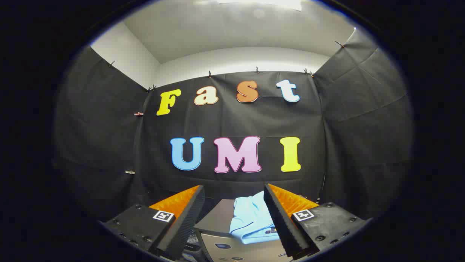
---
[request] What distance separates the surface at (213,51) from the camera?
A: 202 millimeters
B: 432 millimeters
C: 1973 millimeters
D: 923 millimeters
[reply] C
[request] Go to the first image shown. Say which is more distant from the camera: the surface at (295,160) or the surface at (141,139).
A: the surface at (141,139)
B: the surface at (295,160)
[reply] A
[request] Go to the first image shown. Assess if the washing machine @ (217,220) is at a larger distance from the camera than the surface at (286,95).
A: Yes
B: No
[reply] B
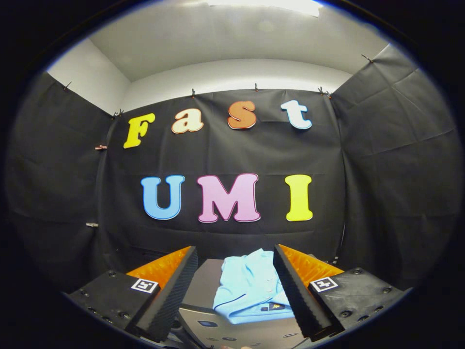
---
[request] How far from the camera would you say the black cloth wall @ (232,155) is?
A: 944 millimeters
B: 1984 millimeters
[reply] A
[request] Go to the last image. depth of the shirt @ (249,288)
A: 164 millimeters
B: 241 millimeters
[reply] B
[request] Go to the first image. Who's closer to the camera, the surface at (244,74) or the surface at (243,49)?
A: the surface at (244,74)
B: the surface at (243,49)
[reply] A
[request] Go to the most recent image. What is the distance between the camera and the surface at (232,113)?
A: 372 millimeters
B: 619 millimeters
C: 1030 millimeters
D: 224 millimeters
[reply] C
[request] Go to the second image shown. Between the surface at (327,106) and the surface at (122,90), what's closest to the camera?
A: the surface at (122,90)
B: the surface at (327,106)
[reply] B
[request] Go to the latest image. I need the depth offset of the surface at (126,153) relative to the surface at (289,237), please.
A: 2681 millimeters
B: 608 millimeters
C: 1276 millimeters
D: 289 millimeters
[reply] D
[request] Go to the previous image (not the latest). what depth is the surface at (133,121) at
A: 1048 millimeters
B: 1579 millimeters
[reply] A
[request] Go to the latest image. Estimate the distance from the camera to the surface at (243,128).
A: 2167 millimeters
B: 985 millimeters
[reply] B
